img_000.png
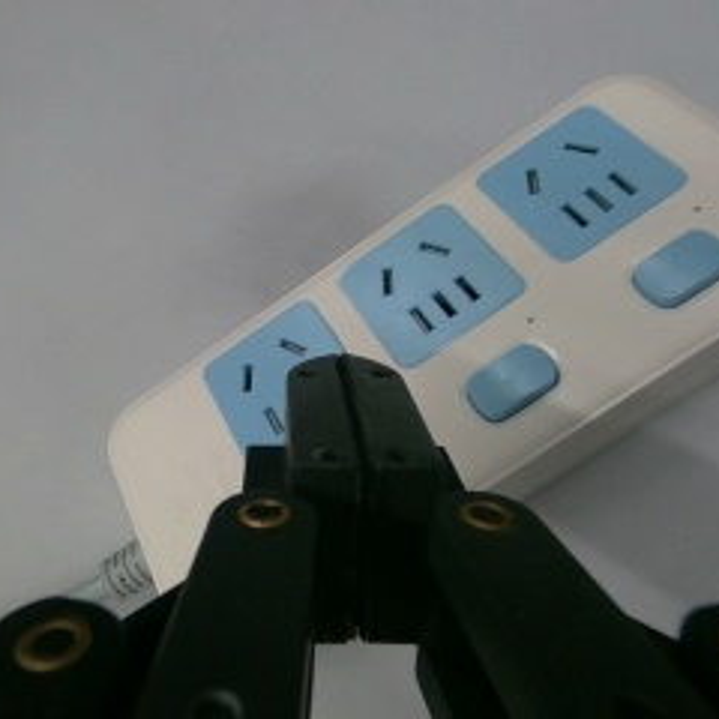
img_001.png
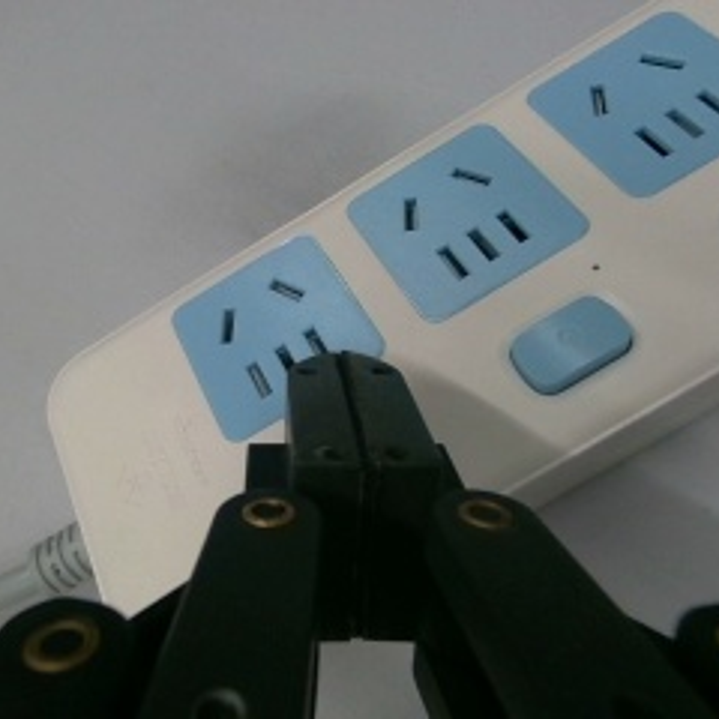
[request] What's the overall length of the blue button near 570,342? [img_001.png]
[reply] 1.8 cm
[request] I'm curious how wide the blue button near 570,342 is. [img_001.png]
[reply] 1.1 cm
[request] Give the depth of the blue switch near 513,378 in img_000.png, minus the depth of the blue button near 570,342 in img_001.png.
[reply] 3.1 cm
